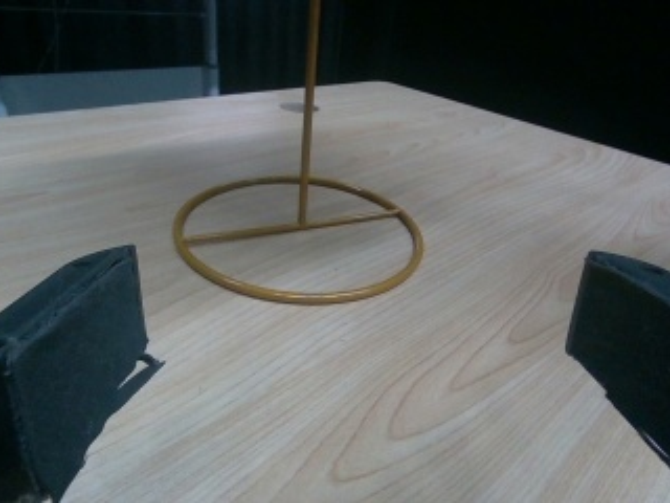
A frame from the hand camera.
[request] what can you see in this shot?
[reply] A gold-coloured metal stand on a light wood-grain table, with two dark gripper fingers at the sides.
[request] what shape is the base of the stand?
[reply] It's a round ring with a straight bar across the middle.
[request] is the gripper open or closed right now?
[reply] It's open, with a wide gap between the two fingers.
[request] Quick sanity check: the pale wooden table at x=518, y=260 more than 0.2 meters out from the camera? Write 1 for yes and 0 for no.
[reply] 1
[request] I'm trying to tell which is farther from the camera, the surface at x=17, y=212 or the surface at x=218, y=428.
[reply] surface at x=17, y=212
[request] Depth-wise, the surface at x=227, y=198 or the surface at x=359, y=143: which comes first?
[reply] surface at x=227, y=198
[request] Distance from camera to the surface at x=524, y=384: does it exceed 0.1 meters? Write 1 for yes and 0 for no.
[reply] 1
